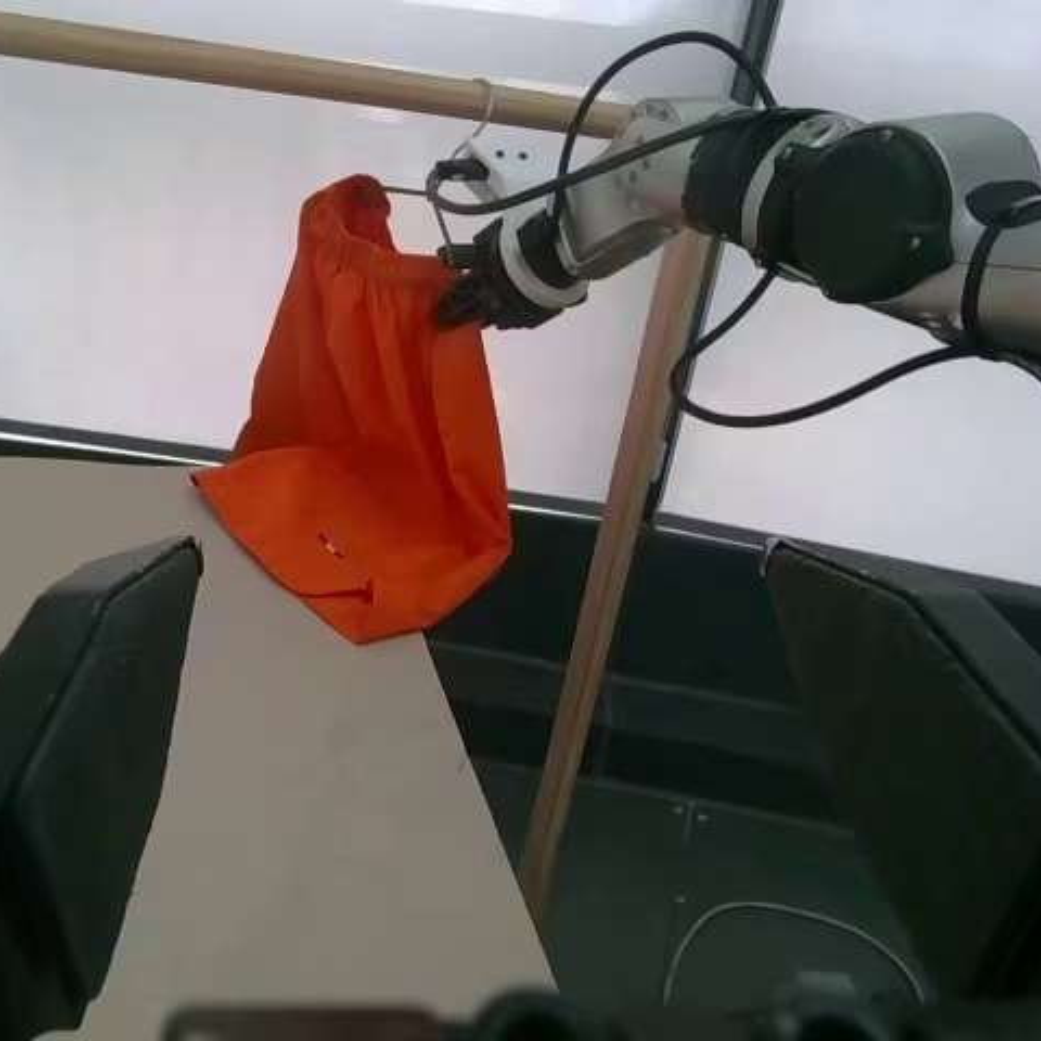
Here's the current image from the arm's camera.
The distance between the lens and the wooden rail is 605 millimetres.
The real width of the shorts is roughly 217 millimetres.
